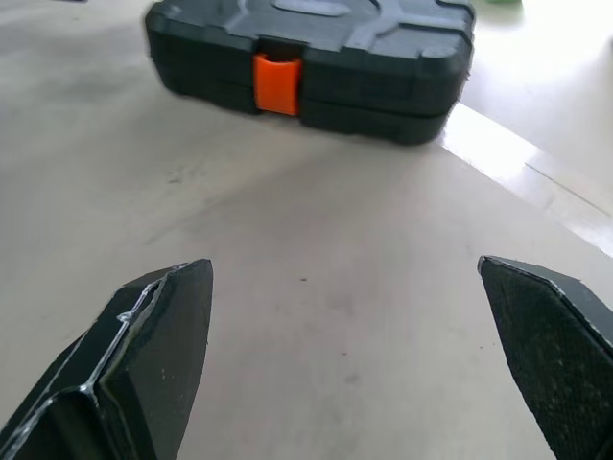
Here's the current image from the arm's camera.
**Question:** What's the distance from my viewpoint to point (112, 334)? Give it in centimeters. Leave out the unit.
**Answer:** 6.1

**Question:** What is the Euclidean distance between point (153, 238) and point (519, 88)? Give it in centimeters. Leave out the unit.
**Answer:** 28.9

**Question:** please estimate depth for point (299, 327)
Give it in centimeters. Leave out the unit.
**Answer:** 17.9

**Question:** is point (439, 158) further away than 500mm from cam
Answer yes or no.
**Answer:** no

